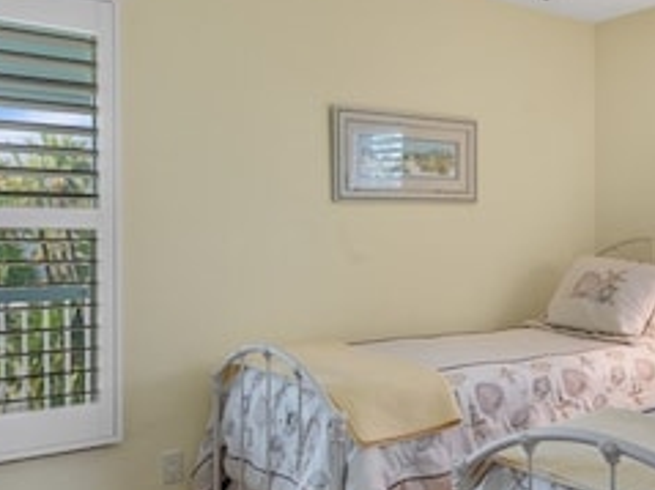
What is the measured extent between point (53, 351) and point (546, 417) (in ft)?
5.77

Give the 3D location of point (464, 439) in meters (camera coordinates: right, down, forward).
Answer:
(0.46, 0.64, 2.54)

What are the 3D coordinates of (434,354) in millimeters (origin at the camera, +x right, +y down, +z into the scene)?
(440, 434, 3073)

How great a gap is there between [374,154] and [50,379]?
5.09 feet

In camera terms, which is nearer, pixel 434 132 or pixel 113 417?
pixel 113 417

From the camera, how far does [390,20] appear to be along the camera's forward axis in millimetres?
3683

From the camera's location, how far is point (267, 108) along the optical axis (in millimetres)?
3425

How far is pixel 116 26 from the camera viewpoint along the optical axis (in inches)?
124

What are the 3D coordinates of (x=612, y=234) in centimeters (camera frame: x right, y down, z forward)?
(161, -6, 413)

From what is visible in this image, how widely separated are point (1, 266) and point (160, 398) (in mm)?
725

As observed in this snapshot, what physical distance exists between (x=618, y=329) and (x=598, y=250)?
1071mm

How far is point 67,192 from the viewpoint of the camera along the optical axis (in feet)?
10.2

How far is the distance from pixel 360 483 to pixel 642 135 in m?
2.61

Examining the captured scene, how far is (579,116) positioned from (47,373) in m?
2.88

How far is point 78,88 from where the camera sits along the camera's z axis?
3.11 metres

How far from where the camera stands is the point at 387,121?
3643mm

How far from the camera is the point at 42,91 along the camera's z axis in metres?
3.06

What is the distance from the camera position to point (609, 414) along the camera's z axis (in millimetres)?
1785

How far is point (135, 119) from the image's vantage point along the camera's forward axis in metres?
3.20
